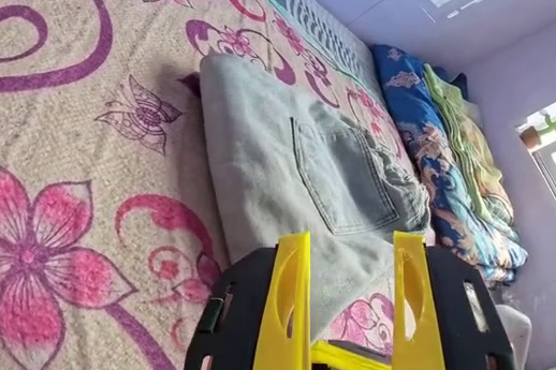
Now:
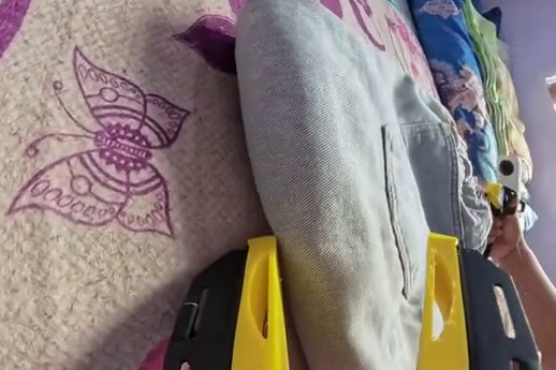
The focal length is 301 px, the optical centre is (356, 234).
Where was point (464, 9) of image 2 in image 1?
[426, 77]
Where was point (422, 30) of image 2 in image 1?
[390, 101]
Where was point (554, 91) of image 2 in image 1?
[526, 137]
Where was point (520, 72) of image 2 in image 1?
[491, 127]
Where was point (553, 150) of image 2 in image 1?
[533, 191]
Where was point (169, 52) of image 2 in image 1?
[174, 86]
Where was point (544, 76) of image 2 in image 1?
[514, 126]
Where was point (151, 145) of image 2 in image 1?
[161, 119]
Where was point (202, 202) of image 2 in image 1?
[182, 148]
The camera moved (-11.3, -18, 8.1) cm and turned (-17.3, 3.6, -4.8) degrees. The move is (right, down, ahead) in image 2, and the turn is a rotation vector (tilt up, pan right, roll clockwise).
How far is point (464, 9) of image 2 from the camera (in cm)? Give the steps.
Same point in image 1: (426, 77)
Lens distortion: too large to triangulate
Depth by eye ≈ 109.1 cm
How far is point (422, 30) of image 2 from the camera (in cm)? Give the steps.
Same point in image 1: (390, 101)
Lens distortion: too large to triangulate
Depth by eye ≈ 102.5 cm
